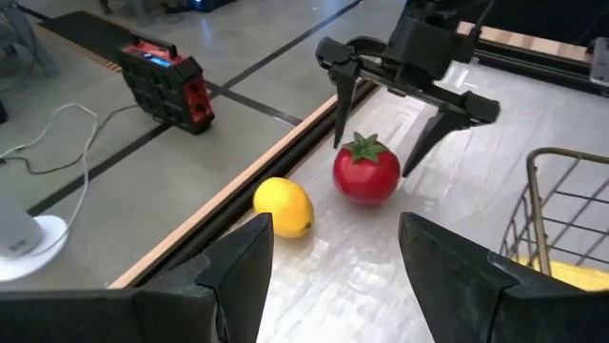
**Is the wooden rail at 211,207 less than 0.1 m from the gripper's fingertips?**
no

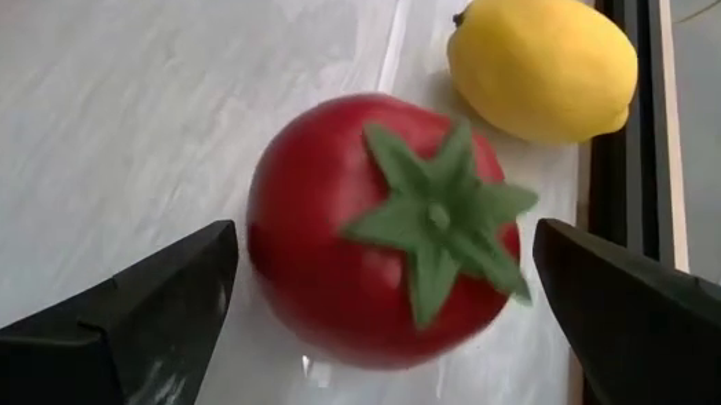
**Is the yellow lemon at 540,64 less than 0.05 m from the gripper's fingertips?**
no

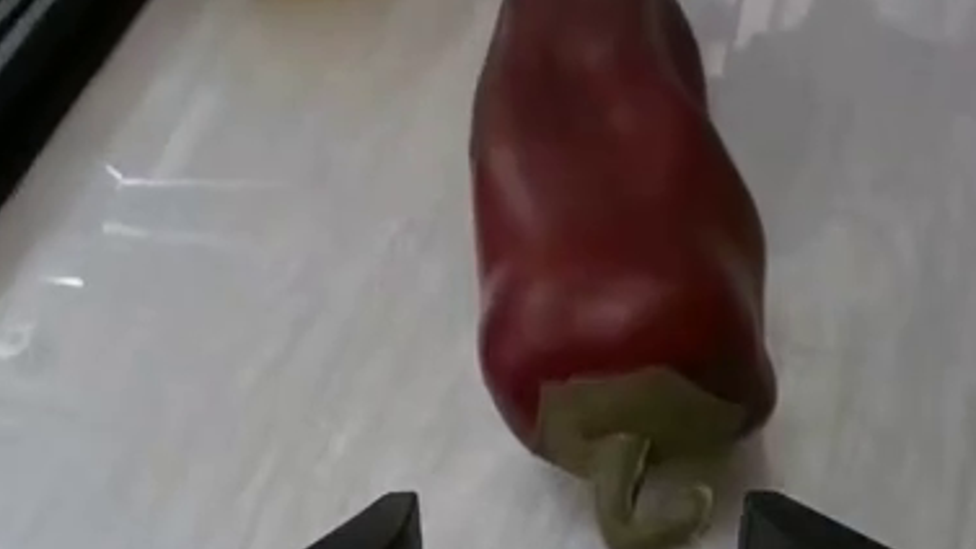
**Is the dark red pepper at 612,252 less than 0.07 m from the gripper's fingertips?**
yes

